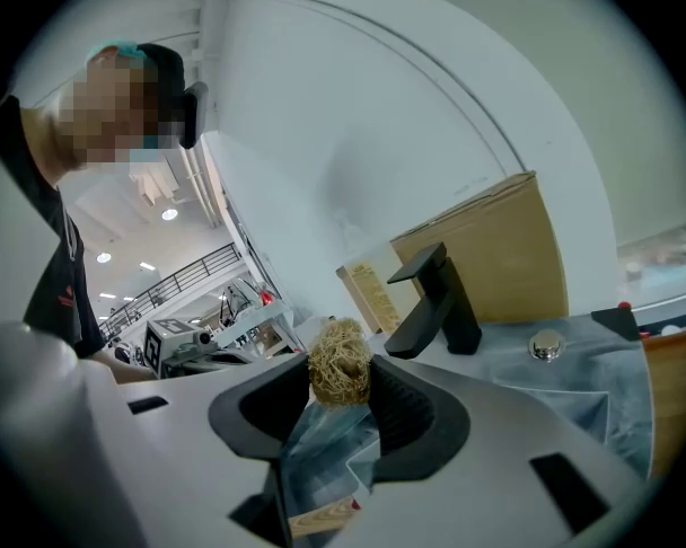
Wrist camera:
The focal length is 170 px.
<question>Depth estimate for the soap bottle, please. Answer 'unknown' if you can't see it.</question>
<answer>unknown</answer>
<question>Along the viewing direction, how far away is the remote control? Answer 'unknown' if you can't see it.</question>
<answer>unknown</answer>
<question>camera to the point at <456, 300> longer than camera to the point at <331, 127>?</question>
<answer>No.</answer>
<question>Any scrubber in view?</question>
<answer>Yes.</answer>
